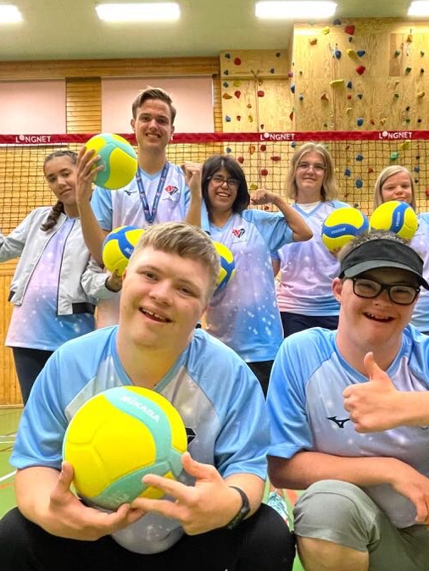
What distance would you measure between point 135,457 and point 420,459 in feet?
2.99

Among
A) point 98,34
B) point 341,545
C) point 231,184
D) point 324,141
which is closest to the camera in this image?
point 341,545

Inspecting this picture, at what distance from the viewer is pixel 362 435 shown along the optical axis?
1694 millimetres

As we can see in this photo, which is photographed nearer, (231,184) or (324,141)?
(231,184)

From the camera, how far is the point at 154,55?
11638 mm

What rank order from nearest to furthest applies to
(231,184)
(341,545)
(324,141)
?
(341,545) → (231,184) → (324,141)

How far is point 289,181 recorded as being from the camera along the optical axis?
4170mm

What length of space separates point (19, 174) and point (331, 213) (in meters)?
8.47

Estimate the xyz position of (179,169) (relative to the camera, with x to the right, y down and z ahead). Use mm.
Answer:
(-220, -741, 3696)

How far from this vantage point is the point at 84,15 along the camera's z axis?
34.5ft

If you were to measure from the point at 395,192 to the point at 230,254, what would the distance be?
127 centimetres

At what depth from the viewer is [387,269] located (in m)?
1.64

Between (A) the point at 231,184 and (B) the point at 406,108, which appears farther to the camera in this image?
(B) the point at 406,108

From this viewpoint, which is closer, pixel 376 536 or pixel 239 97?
pixel 376 536

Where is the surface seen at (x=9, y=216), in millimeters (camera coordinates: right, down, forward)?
(-3773, -1259, 10846)

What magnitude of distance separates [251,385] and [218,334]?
186 centimetres

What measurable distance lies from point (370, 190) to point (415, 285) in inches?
337

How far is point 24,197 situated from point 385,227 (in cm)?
877

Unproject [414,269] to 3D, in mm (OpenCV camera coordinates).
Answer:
(593, -46, 1646)

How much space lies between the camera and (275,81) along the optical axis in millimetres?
11209

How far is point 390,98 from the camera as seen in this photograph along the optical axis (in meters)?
9.98

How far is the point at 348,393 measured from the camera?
146 cm

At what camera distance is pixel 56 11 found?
10.4 meters
